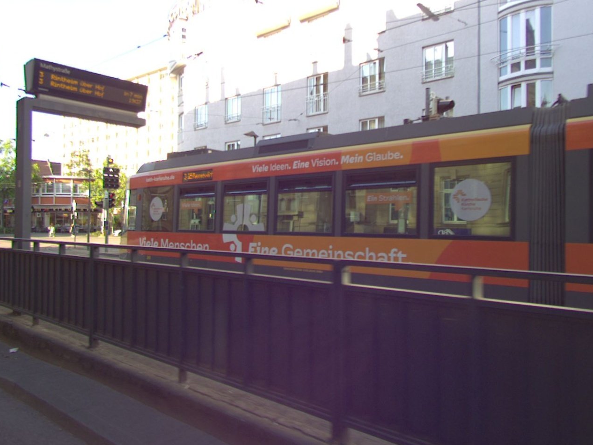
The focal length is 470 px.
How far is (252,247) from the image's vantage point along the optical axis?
34.8 ft

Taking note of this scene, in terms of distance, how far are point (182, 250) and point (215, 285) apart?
1634 mm

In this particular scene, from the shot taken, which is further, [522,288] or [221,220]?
[221,220]

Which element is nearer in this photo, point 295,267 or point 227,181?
point 295,267

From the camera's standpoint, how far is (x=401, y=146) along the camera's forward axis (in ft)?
27.2

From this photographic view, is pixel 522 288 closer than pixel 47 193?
Yes

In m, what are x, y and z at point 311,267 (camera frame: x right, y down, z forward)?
(0.32, 0.88, 9.47)

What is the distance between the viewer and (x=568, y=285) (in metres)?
6.69

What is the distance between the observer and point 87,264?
1701 cm

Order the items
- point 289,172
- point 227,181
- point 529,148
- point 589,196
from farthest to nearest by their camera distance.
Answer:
point 227,181, point 289,172, point 529,148, point 589,196

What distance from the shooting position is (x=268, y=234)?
10267 mm

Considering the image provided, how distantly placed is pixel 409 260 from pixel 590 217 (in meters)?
2.74

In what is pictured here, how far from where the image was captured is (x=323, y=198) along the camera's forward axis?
12.0 meters

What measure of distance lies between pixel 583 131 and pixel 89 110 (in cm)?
686

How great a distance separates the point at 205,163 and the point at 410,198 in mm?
5930

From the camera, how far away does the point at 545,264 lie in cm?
691

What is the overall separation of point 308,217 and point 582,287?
5.96 m

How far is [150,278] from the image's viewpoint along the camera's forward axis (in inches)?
494

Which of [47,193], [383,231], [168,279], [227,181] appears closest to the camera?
[383,231]

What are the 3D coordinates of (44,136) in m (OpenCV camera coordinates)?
(-20.06, -6.67, 36.67)

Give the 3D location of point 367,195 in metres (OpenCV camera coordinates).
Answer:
(1.33, -0.49, 8.72)

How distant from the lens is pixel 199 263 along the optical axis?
1179cm

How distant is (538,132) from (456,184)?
1.39m
